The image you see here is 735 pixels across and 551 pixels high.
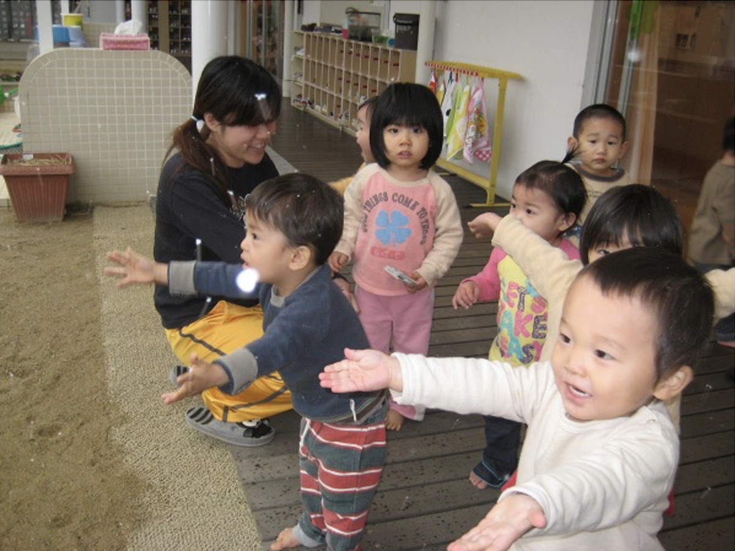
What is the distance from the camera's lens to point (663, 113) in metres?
4.69

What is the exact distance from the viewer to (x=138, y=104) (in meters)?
5.34

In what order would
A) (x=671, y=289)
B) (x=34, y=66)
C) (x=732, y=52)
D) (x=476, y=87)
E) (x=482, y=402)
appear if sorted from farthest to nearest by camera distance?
(x=476, y=87)
(x=34, y=66)
(x=732, y=52)
(x=482, y=402)
(x=671, y=289)

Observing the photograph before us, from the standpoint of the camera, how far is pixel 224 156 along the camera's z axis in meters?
2.40

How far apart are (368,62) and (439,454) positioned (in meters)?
7.07

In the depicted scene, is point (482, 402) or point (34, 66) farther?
point (34, 66)

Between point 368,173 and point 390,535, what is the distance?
125 centimetres

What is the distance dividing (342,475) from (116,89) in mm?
4391

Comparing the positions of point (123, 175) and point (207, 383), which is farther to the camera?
point (123, 175)

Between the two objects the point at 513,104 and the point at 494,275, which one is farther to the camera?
the point at 513,104

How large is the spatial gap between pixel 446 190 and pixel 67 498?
1.63 m

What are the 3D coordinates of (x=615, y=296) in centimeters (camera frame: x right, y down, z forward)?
(38, 3, 108)

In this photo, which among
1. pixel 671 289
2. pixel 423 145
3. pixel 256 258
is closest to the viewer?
pixel 671 289

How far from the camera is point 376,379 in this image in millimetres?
1239

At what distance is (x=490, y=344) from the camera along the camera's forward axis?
11.2ft

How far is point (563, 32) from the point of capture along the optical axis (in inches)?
214

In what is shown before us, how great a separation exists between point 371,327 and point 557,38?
384cm

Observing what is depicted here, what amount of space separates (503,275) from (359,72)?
24.0 ft

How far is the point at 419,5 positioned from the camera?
8.09 metres

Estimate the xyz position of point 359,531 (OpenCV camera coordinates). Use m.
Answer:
(-0.02, 0.67, 1.83)

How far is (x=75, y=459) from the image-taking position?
240 centimetres

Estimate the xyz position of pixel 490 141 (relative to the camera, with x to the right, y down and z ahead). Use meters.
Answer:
(1.08, -1.18, 6.14)

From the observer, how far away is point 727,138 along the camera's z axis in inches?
130
